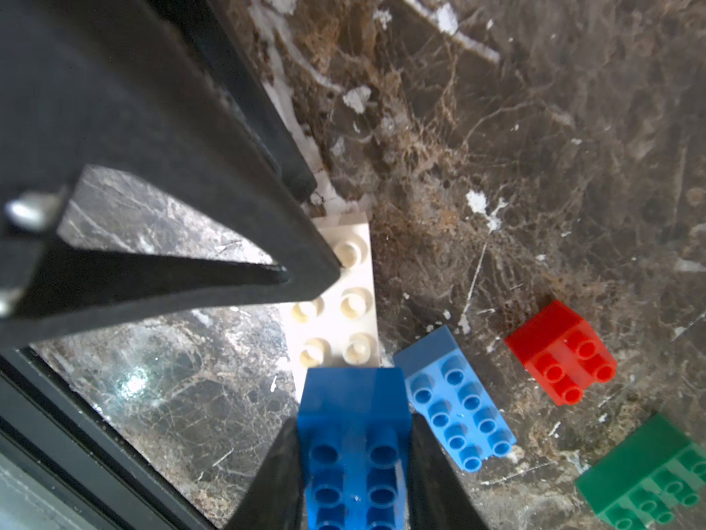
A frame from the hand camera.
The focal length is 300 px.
Tell me the gap between the fingertips and the green brick at (651, 473). In cm, please. No need to be exact. Reply in plain English. -> From the end effector fingertips to the green brick at (651, 473) it is 18 cm.
